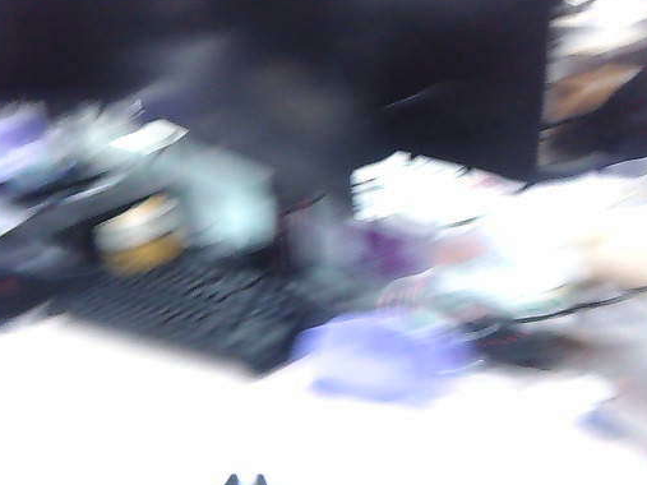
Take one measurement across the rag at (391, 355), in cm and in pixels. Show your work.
Physical span: about 22.5 cm
Edges: (295, 349), (476, 361)
Apparent span = sqrt((476 - 295)^2 + (361 - 349)^2) = 181 px
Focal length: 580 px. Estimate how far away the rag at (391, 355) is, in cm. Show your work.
Distance from the camera = focal length * physical span / apparent span = 580 * 22.5 / 181 = 72.1 cm
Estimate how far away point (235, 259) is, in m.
0.94
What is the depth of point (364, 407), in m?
0.66
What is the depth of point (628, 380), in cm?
61.2
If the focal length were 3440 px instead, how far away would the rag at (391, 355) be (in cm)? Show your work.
Distance from the camera = focal length * physical span / apparent span = 3440 * 22.5 / 181 = 427.6 cm
